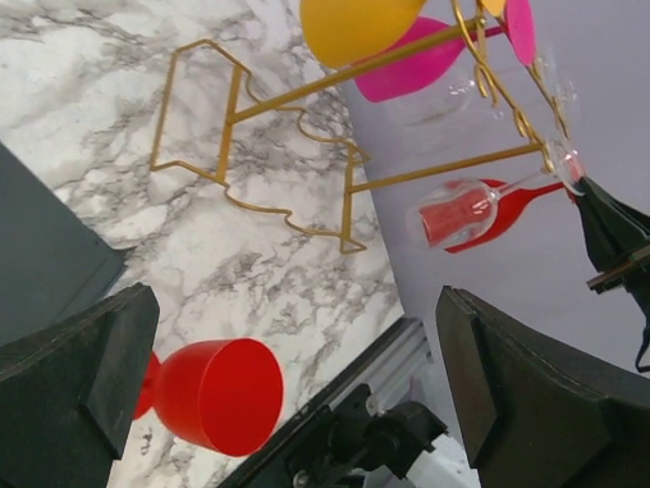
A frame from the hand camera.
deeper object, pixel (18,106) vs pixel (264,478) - Pixel (264,478)
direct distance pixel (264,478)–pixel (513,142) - 57.5 cm
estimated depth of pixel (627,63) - 63.8 cm
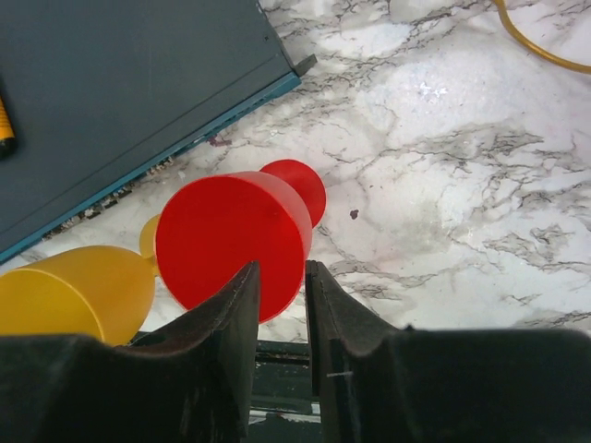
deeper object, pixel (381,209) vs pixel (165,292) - Pixel (165,292)
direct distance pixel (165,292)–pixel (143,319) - 13.3 cm
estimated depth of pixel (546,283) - 33.3 cm
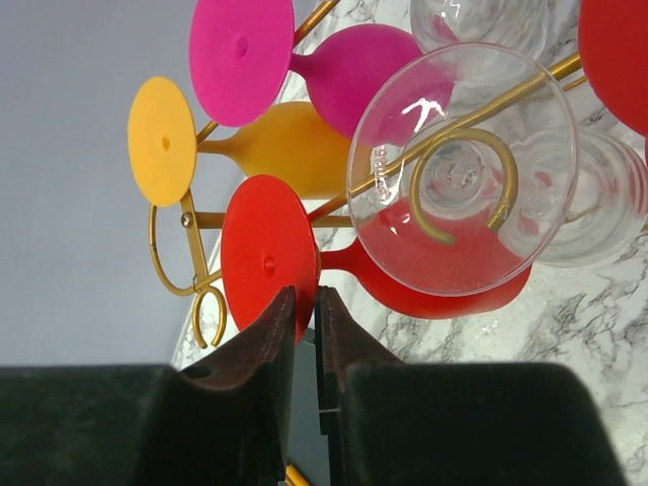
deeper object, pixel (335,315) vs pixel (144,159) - Pixel (144,159)
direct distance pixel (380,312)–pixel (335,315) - 45.0 cm
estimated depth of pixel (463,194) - 10.9 cm
